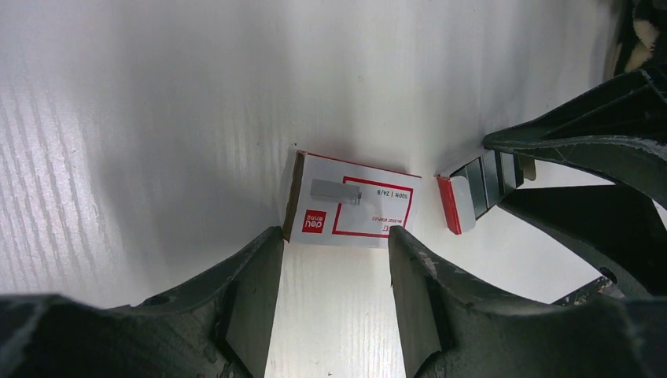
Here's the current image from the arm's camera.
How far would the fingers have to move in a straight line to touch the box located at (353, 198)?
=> The box located at (353, 198) is 2.1 centimetres away.
